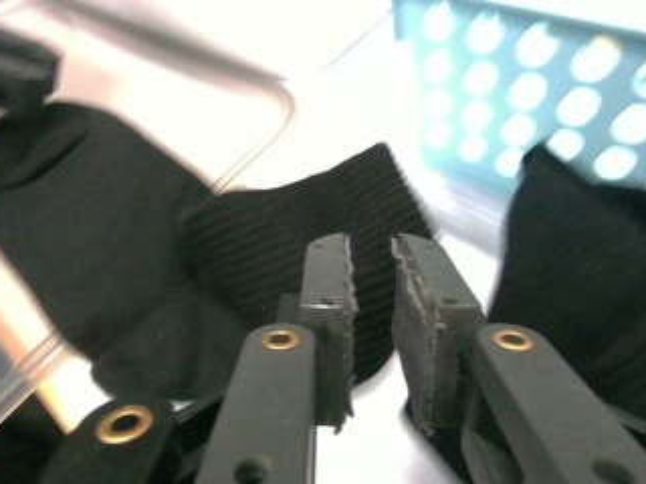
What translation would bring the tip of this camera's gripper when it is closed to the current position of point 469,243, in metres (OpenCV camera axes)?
(0.043, -0.006, 0.050)

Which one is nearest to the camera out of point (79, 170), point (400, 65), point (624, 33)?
point (624, 33)

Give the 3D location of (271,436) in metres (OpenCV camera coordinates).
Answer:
(-0.006, 0.022, 0.050)

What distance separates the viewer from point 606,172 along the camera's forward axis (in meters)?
0.129

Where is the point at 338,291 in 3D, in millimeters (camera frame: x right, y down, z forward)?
(3, 9, 78)

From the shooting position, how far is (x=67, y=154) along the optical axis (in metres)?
0.211

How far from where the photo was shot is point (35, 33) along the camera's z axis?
0.320 m

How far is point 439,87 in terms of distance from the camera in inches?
5.81

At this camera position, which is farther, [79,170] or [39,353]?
[79,170]

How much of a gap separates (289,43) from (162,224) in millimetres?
109

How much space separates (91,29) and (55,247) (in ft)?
0.647

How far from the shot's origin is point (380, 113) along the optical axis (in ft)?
0.692

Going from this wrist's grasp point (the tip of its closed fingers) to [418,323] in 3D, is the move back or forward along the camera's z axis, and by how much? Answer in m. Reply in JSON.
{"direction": "back", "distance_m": 0.034}

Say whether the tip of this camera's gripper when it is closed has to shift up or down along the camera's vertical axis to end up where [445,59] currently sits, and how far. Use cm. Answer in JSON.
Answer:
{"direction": "up", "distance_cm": 6.4}

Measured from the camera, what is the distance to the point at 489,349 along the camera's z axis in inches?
2.50

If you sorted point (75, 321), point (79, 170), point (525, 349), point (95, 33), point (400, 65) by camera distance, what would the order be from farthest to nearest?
point (95, 33)
point (400, 65)
point (79, 170)
point (75, 321)
point (525, 349)

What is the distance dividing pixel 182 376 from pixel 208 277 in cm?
3.9

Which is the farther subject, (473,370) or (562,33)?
(562,33)

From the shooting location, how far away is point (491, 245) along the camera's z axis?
0.527 feet

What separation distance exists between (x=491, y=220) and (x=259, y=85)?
14.3 centimetres

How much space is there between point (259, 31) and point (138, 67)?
0.101 m

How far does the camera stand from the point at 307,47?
0.222 metres

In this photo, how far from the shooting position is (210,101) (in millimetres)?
238

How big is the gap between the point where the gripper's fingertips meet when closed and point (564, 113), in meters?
0.073

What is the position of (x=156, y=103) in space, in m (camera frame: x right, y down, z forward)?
(-0.092, -0.077, 0.245)

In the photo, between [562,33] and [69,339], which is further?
[69,339]

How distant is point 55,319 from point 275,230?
0.311 feet
